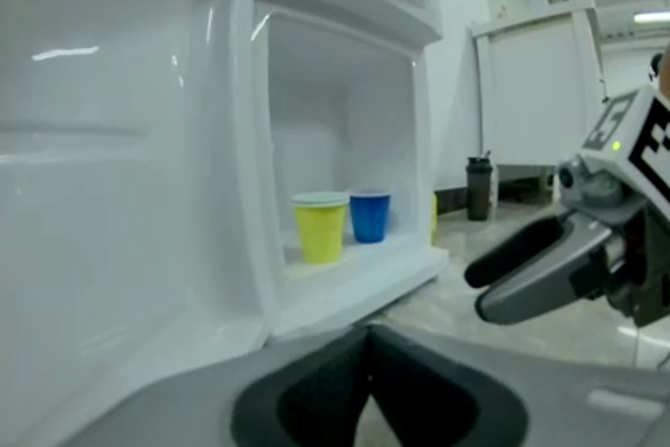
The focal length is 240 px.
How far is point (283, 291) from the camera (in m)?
0.243
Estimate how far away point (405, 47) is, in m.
0.326
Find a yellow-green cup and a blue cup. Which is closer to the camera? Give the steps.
Yellow-green cup: at (320, 229), depth ≈ 28.4 cm
Blue cup: at (370, 216), depth ≈ 34.4 cm
Comparison: 28.4 < 34.4
Closer: yellow-green cup
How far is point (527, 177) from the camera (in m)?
1.233
